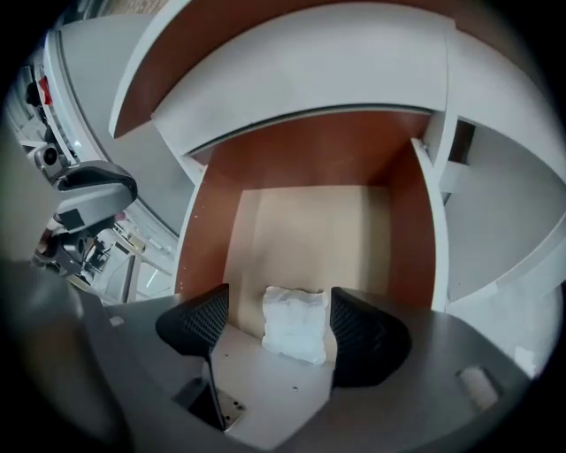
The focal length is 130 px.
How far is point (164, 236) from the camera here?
1.706ft

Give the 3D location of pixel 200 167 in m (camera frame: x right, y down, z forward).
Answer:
(-0.134, -0.091, 0.193)

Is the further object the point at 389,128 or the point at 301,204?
the point at 301,204

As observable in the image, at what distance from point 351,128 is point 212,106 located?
0.14 m

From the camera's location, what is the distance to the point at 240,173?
216 mm

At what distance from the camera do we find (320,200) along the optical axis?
8.13 inches

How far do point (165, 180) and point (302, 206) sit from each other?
563 mm

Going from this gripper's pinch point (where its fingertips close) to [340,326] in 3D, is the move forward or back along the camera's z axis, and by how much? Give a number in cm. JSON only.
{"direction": "back", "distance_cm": 4.2}

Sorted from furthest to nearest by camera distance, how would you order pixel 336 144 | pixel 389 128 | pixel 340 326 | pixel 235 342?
pixel 235 342 > pixel 336 144 > pixel 389 128 > pixel 340 326

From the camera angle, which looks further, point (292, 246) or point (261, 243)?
point (261, 243)

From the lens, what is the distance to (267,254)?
0.717 feet

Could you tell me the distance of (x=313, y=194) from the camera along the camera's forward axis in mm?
215

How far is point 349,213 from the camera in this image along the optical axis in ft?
0.59

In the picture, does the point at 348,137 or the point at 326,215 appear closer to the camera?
the point at 348,137

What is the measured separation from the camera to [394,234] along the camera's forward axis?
0.456ft

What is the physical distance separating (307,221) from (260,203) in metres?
0.10

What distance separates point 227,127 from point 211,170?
108 millimetres

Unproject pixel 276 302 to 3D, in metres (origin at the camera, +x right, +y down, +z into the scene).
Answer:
(-0.007, 0.116, 0.177)

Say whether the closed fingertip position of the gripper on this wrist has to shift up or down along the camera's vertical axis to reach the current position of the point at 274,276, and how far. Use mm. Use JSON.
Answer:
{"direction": "down", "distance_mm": 33}

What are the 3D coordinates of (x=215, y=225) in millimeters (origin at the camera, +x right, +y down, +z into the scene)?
(-116, 5, 221)

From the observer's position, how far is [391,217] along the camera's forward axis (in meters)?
0.15

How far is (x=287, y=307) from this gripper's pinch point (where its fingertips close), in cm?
9.3

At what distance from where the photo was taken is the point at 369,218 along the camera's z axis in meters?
0.17

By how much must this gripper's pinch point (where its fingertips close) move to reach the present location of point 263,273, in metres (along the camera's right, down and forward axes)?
(-0.022, 0.032, 0.105)

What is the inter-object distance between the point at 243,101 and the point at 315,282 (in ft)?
0.73

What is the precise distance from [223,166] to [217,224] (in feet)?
0.33

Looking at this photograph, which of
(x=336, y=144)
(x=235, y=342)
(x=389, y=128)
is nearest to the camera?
(x=389, y=128)
